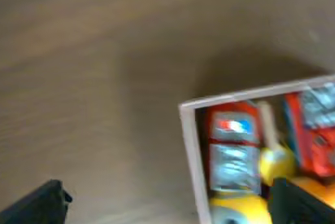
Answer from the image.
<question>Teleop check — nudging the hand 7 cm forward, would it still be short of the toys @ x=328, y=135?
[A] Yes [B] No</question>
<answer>A</answer>
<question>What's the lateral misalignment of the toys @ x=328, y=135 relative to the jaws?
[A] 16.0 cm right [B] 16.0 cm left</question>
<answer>A</answer>
